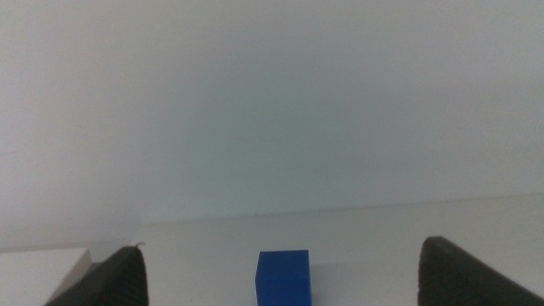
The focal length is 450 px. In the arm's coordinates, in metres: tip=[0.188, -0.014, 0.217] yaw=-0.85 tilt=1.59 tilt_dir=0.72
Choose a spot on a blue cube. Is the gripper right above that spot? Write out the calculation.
Blue cube: pixel (283, 287)
Where the gripper would land: below the image
Gap right in the image ~ 0.002 m
Gap up in the image ~ 0.247 m
Image right, in the arm's axes = (cos(yaw), sin(yaw)) = (cos(-0.85), sin(-0.85)) = (0.660, -0.751)
Image up, in the arm's axes = (-sin(yaw), cos(yaw)) = (0.751, 0.660)
Move = gap right * image right + gap up * image up = 0.002 * (0.660, -0.751) + 0.247 * (0.751, 0.660) = (0.187, 0.162) m
New position = tip + move = (0.188, -0.014) + (0.187, 0.162) = (0.375, 0.148) m
Distance to move = sqrt(0.187**2 + 0.162**2) = 0.247 m
Lined up (within 0.02 m)? 0.247 >= 0.02, so no
